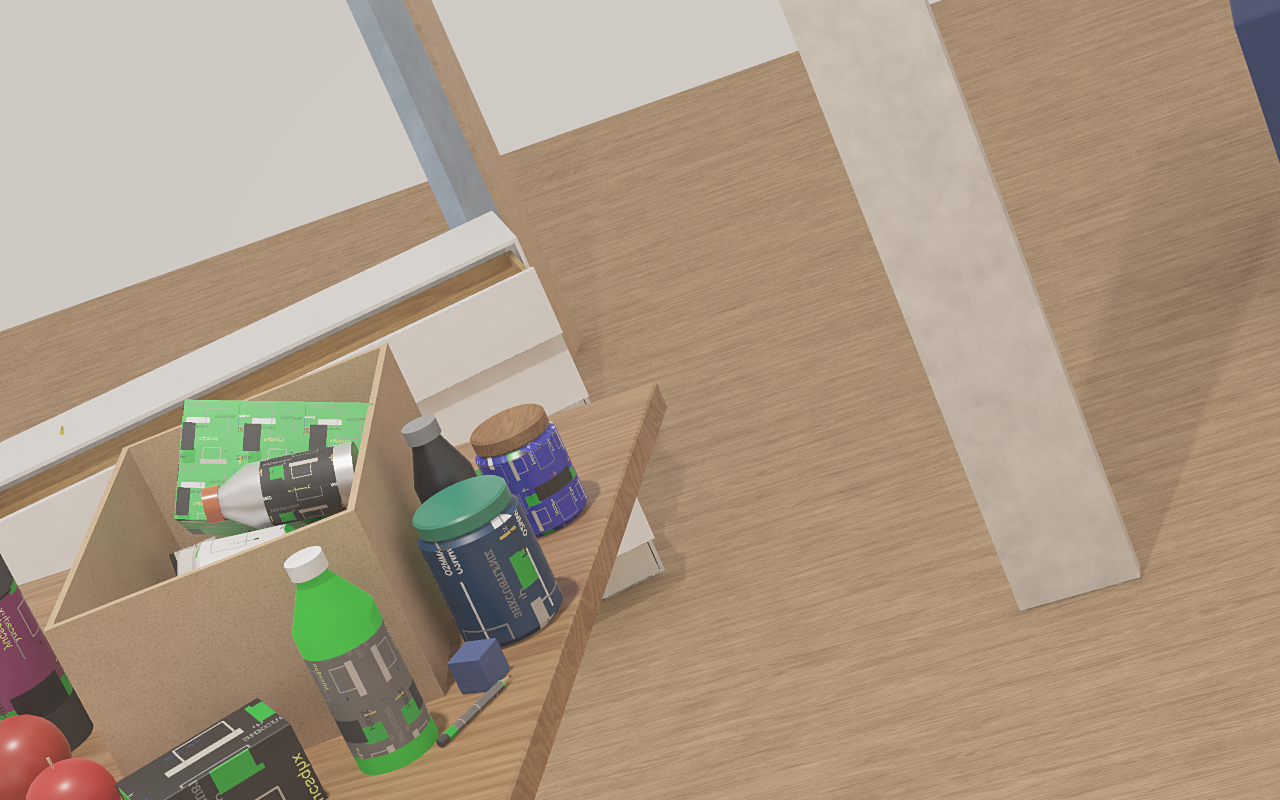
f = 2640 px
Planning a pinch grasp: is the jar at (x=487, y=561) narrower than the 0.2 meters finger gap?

Yes

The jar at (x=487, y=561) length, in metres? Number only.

0.13

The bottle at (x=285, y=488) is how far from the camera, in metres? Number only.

2.13

